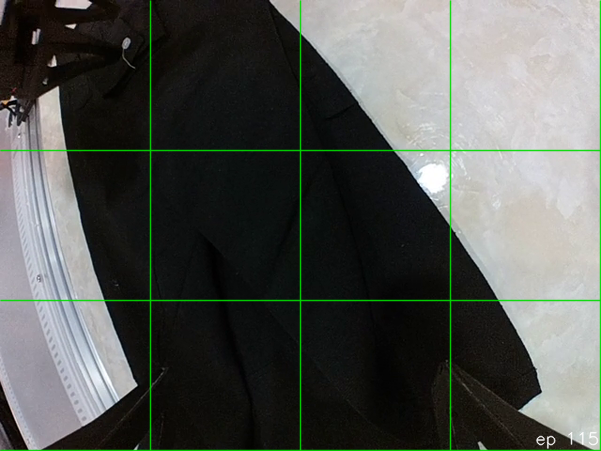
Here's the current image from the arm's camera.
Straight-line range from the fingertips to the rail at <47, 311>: 399 mm.
